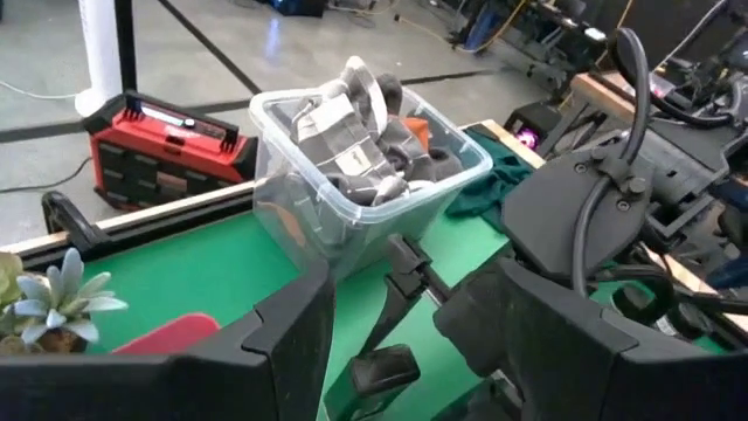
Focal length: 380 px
how far left-right is the potted succulent @ (44, 317) relative to the hand
[mm] Number only. Count right as positive. -222
how far left-right is the box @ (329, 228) relative to the hand
[mm] Number only. Count right as positive. -58
